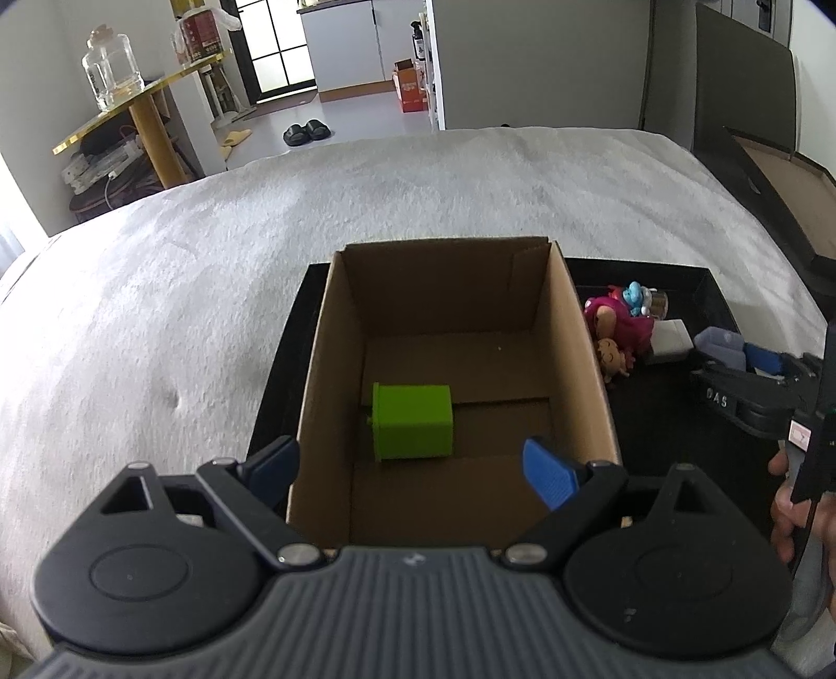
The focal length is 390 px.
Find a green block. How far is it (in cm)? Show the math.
Location: (410, 420)
Opposite edges: (370, 421), (452, 421)
Span in pixels = 452 − 370 = 82 px
Actual span ≈ 5.0 cm
Depth = focal length × actual span ÷ span in pixels = 390 × 5.0 ÷ 82 = 23.8 cm
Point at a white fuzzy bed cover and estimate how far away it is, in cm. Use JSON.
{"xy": [140, 333], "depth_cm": 40.2}
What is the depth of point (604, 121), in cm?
138.3
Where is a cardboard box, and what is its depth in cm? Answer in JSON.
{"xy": [486, 319], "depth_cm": 30.8}
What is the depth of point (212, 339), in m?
0.371
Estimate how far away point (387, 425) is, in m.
0.230
